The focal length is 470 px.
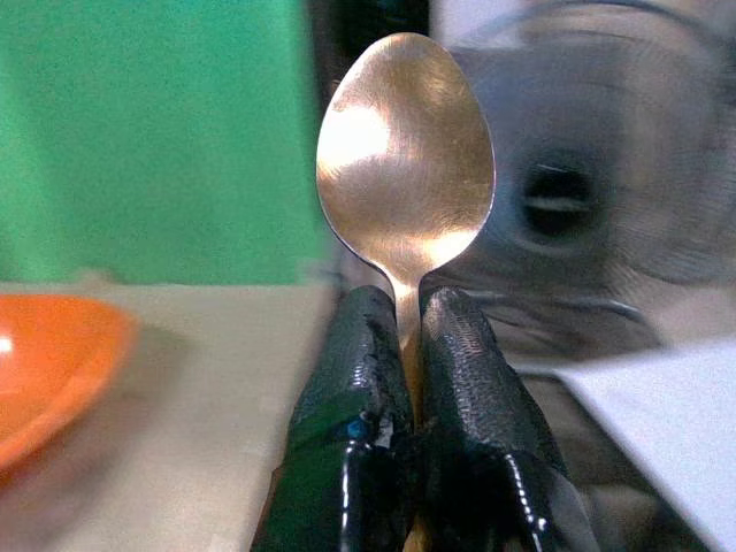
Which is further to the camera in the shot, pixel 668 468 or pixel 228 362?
pixel 228 362

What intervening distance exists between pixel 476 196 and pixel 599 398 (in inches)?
10.19

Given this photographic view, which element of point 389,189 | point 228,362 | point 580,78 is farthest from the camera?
point 580,78

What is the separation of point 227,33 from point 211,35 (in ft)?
0.04

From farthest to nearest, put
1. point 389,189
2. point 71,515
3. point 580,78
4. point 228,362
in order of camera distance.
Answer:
1. point 580,78
2. point 228,362
3. point 71,515
4. point 389,189

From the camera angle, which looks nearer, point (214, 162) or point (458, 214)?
point (458, 214)

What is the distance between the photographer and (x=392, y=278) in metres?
0.11

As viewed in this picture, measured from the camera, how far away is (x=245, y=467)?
26.1 cm

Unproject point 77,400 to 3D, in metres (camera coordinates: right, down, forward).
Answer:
(-0.148, 0.066, 0.237)

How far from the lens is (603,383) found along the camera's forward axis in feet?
1.06

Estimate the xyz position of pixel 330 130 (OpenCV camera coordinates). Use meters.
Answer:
(-0.009, -0.034, 0.112)

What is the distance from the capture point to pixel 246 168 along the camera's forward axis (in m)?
0.40

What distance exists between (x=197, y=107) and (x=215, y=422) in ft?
0.82

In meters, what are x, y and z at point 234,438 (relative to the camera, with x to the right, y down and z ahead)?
(-0.080, 0.101, 0.280)

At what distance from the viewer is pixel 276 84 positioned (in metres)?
0.36

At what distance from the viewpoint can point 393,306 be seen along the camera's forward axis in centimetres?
10.0

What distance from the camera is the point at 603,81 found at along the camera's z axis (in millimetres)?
541

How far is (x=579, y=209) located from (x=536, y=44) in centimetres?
20.7

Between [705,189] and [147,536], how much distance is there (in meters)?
0.65

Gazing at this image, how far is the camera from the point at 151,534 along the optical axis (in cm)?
23.0

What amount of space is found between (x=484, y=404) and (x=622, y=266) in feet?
2.08

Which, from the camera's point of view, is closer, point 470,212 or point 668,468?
point 470,212

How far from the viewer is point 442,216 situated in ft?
0.37
